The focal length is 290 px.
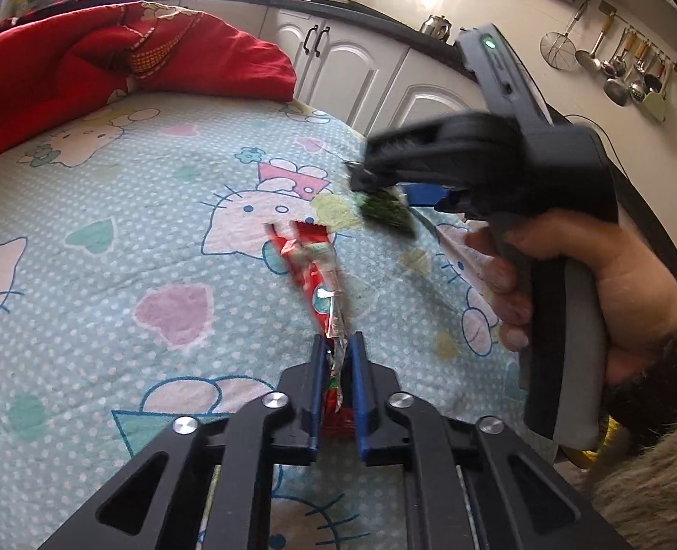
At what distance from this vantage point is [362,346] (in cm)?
11.0

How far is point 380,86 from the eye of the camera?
0.706 meters

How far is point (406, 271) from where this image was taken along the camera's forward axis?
18.2 cm

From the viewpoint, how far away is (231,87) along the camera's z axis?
25.2 cm

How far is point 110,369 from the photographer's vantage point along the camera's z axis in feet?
0.275

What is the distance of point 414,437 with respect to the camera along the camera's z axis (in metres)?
0.063

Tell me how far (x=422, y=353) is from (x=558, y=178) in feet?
0.354

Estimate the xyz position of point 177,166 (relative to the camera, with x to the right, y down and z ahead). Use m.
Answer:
(-0.108, -0.073, 0.165)

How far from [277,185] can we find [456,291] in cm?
14.2

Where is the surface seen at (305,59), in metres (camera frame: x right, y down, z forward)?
(-0.118, -0.803, 0.861)

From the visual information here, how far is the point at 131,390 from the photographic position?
0.083 m

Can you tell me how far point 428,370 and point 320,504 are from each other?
8.6cm

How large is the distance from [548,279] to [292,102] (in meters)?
0.323

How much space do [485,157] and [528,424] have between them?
0.117 m

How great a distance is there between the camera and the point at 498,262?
0.392ft

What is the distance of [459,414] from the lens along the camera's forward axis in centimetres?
12.9

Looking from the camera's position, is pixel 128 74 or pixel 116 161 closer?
pixel 116 161

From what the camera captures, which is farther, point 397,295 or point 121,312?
point 397,295

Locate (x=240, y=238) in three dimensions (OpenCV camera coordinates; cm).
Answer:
(-5.2, -2.0, 14.9)

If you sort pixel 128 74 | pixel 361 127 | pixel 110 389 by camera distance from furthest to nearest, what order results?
pixel 361 127 > pixel 128 74 > pixel 110 389

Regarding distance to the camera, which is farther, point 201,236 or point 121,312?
point 201,236

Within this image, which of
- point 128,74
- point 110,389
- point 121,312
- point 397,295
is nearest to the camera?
point 110,389

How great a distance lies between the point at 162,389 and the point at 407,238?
0.179 m
